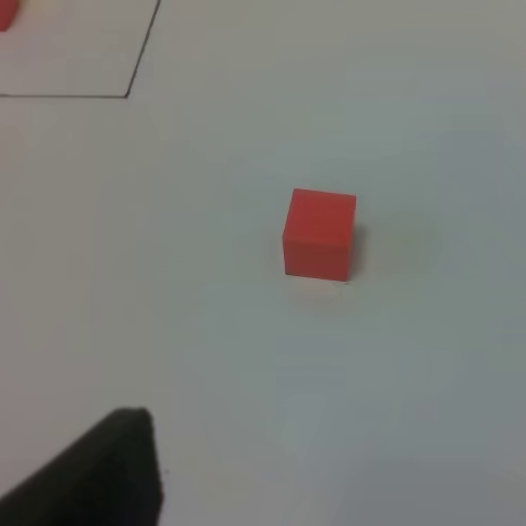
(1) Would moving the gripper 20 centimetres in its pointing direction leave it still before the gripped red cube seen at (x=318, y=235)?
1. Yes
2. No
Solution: 1. Yes
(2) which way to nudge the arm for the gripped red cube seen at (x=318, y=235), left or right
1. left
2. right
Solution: 1. left
